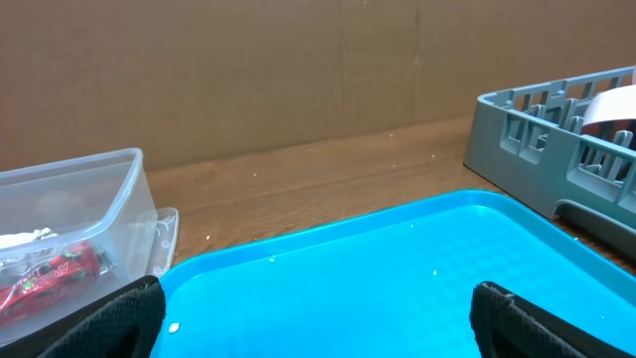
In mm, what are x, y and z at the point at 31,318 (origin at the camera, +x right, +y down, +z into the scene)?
(-258, 125, 287)

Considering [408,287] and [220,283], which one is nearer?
[408,287]

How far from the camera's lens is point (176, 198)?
0.49 metres

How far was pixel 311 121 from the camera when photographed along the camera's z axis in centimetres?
60.8

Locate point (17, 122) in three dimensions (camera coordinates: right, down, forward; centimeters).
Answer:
(-48.2, -9.1, 51.1)

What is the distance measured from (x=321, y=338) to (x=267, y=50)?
45.0 cm

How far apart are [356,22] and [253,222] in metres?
0.38

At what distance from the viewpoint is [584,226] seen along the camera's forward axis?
0.34 m

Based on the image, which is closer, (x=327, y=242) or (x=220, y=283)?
(x=220, y=283)

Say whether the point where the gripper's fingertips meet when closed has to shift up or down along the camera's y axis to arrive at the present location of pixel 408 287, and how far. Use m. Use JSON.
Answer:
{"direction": "down", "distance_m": 0.067}

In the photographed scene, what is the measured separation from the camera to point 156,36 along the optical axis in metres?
0.49

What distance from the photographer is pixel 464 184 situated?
454 mm

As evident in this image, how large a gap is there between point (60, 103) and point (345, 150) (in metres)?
0.47

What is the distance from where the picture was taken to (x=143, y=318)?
0.09 metres

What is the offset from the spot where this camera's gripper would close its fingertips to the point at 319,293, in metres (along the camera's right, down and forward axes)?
(0.002, 0.074, 0.209)

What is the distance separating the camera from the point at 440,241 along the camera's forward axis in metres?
0.35

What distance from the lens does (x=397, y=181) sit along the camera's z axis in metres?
0.47

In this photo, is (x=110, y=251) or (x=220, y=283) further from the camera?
(x=220, y=283)

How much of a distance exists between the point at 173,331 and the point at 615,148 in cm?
43.4

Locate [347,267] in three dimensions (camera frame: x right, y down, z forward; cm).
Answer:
(2.9, 8.9, 33.1)

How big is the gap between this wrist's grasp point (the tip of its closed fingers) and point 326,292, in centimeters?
22.0

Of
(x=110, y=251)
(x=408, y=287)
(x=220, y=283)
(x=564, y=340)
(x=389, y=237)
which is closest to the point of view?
(x=564, y=340)

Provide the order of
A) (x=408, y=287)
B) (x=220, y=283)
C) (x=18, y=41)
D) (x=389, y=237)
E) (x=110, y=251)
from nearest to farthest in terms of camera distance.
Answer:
(x=110, y=251) < (x=408, y=287) < (x=220, y=283) < (x=389, y=237) < (x=18, y=41)

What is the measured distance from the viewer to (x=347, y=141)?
2.022ft

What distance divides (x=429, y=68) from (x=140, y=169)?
0.52 metres

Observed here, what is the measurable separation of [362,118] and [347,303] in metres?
0.41

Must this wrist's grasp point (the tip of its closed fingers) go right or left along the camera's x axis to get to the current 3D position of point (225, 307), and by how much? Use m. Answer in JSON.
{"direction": "left", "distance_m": 0.086}
